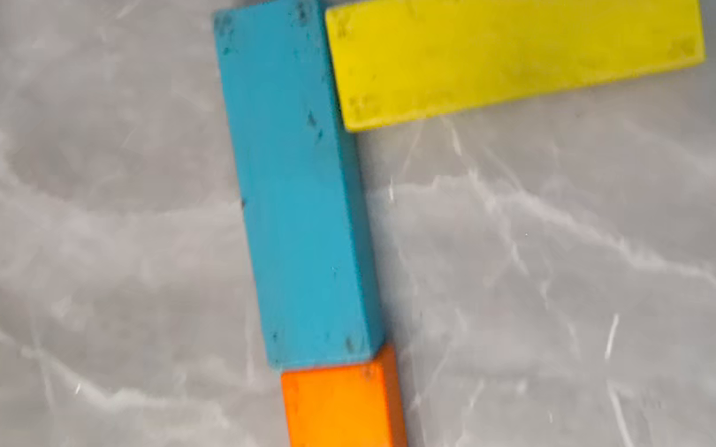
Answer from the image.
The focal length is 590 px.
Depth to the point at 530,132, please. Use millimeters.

From where the picture was taken, the point at 530,132 is about 155 mm away.

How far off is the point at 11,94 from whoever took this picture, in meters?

The camera is separated from the point at 11,94 by 0.201 m.

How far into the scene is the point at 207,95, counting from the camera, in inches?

The z-distance from the camera to the point at 207,95 is 7.2 in.

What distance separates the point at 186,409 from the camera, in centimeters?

Along the camera's viewing axis, the point at 186,409 is 19.9 cm out.

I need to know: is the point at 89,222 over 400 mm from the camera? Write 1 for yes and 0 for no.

0

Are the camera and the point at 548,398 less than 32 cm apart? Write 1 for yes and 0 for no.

1

